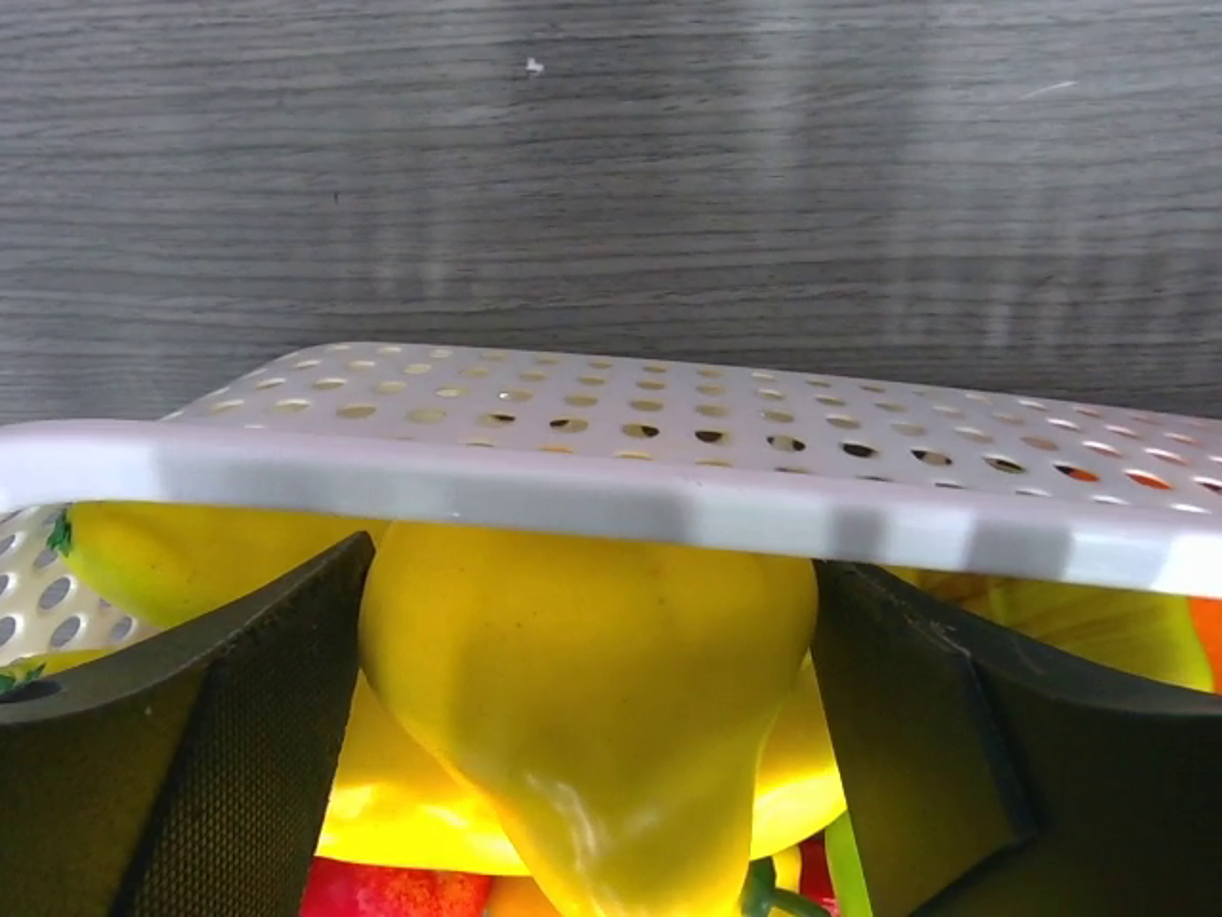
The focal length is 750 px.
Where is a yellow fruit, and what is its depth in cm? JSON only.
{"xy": [600, 682], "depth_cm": 10.3}
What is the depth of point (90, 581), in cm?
13.9
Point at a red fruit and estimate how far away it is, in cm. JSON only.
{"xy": [340, 889], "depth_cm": 18.6}
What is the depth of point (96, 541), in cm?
13.7
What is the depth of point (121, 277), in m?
0.171
